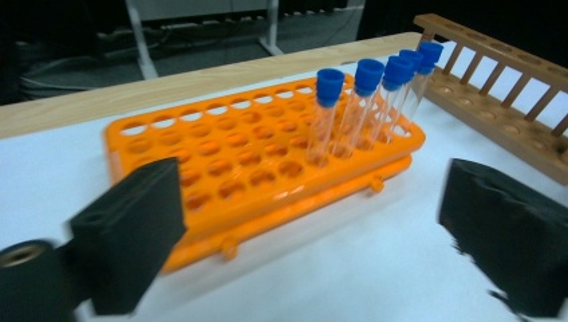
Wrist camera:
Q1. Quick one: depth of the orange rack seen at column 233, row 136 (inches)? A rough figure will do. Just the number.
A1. 9

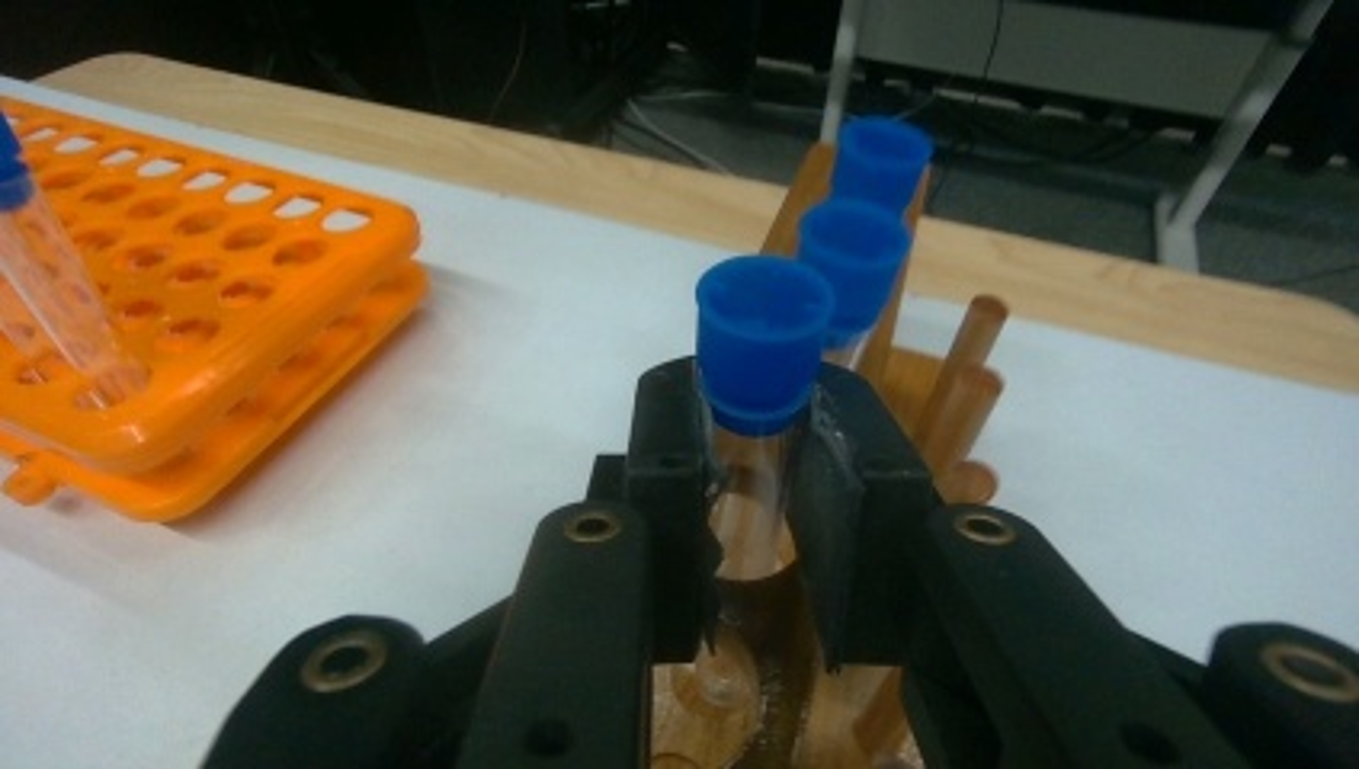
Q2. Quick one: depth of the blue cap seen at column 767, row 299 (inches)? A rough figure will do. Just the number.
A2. 3

